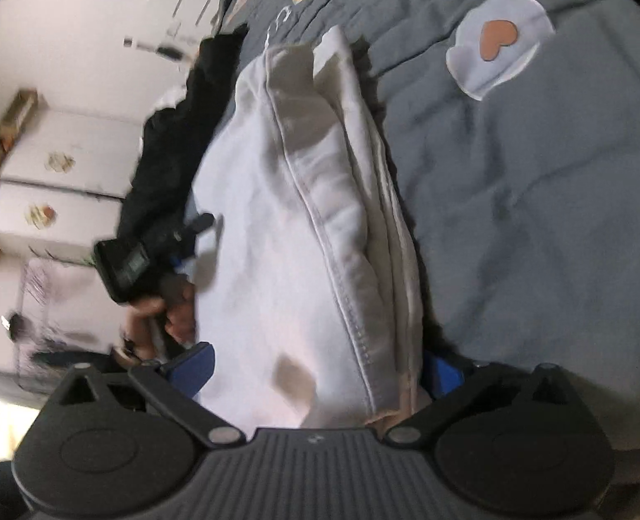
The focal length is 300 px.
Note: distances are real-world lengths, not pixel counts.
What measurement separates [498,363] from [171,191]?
61.7 cm

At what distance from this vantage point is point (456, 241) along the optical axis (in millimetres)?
120

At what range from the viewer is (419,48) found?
148mm

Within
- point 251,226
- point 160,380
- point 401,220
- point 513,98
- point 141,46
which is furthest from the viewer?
point 141,46

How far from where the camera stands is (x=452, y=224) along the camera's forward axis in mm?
122

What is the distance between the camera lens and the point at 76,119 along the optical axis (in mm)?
1767

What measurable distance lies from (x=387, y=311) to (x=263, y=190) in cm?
9.1

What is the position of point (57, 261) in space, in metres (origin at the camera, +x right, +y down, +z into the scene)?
(-2.075, -0.015, 1.779)

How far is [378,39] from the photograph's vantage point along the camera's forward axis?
0.593 ft

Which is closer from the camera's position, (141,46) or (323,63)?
(323,63)

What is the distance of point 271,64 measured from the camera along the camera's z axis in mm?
156

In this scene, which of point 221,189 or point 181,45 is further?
point 181,45

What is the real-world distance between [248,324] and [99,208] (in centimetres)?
226.8

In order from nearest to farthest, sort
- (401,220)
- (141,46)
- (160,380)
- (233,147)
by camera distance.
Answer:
(160,380) → (401,220) → (233,147) → (141,46)

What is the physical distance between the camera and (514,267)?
0.097 meters

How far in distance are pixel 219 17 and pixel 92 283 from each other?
211.7 cm

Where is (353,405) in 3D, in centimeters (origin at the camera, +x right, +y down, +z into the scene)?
(1.2, 5.1, 10.0)

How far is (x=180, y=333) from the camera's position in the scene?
343 millimetres

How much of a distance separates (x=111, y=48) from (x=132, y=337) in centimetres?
223.2

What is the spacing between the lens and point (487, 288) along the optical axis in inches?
4.15

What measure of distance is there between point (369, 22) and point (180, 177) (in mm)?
463

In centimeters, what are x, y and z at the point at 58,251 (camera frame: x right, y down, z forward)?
(-192.7, -8.5, 166.1)

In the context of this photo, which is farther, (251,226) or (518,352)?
(251,226)
